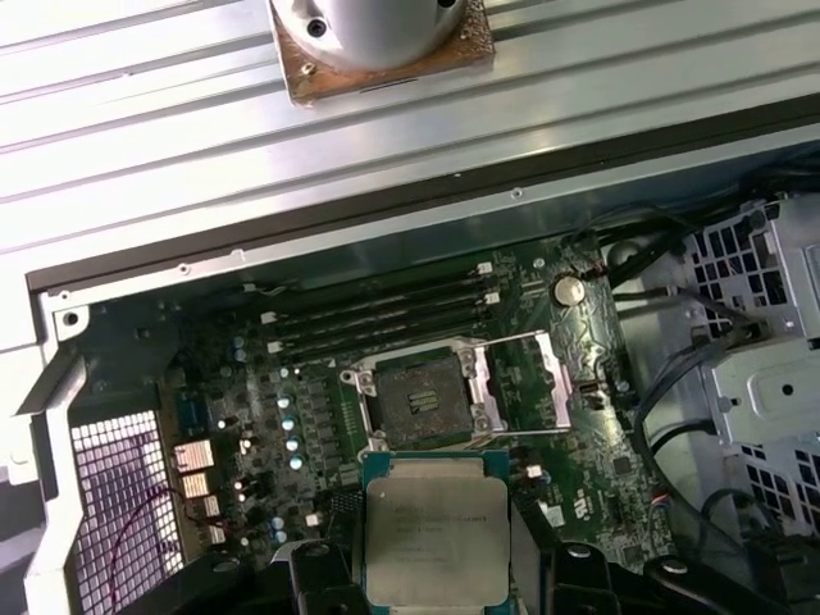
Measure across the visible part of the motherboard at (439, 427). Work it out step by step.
Physical size ≈ 30.0 cm
Edges: (177, 467), (633, 398)
Size in pixels = √((633 - 177)² + (467 - 398)²) = 461 px
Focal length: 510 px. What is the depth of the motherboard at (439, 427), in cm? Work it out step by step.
Depth = focal length · physical size / size in pixels = 510 · 30.0 / 461 = 33.2 cm
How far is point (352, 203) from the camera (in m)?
0.203
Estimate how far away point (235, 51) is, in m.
0.389
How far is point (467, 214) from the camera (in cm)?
20.3
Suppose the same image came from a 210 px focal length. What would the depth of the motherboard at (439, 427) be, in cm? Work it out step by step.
Depth = focal length · physical size / size in pixels = 210 · 30.0 / 461 = 13.7 cm
